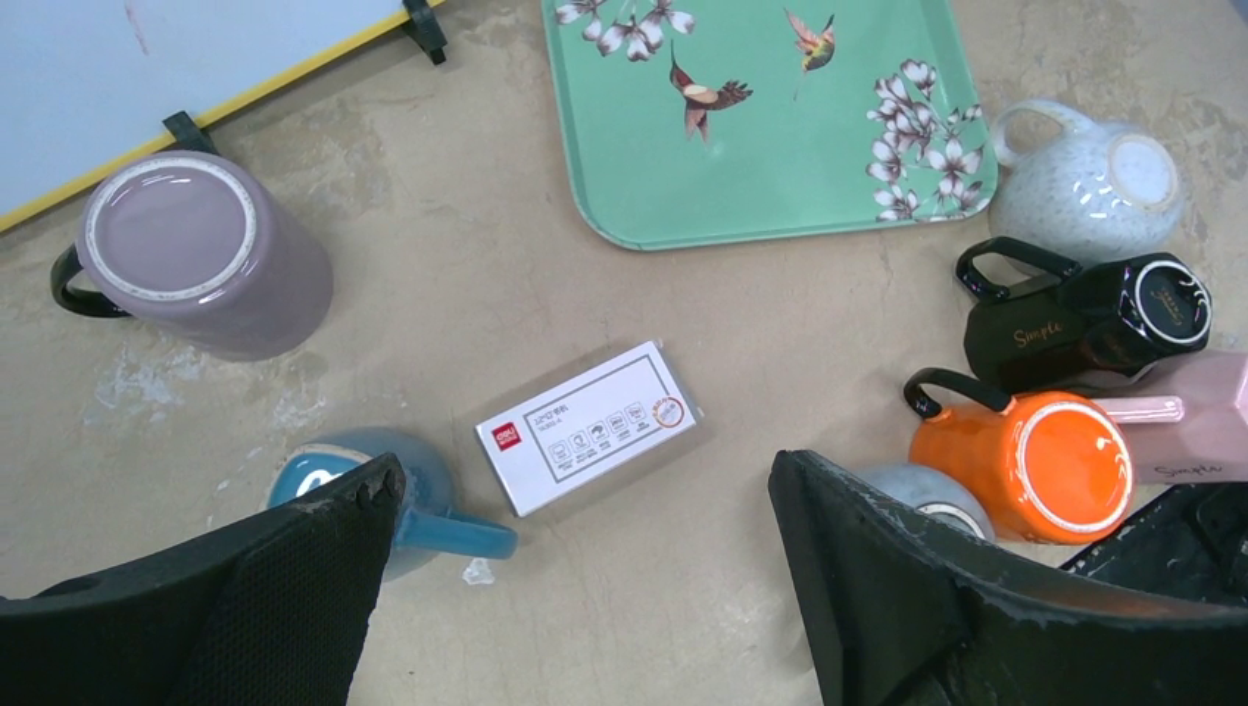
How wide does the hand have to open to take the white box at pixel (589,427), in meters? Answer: Maybe 0.055 m.
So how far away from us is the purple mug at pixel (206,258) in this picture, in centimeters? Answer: 28.6 cm or so.
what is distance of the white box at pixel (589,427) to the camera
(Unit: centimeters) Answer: The camera is 34.8 cm from the white box at pixel (589,427).
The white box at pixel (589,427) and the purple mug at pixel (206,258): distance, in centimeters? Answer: Looks like 20.0 cm.
